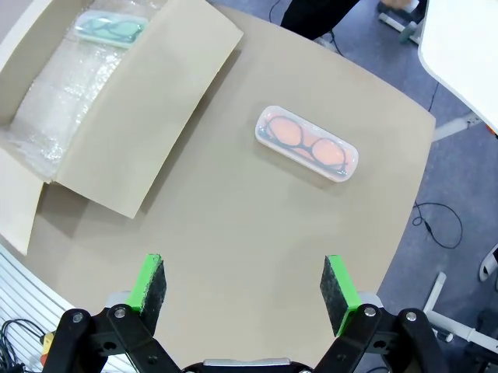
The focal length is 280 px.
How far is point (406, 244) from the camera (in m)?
1.30
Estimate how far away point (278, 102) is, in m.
0.43
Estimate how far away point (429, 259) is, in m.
1.29
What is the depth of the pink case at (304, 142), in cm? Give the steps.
Real size ≈ 16.7 cm
Opposite edges: (258, 118), (354, 169)
Size in pixels = √((354 − 258)² + (169 − 118)²) = 109 px
Distance = focal length × real size / size in pixels = 280 × 16.7 / 109 = 42.9 cm
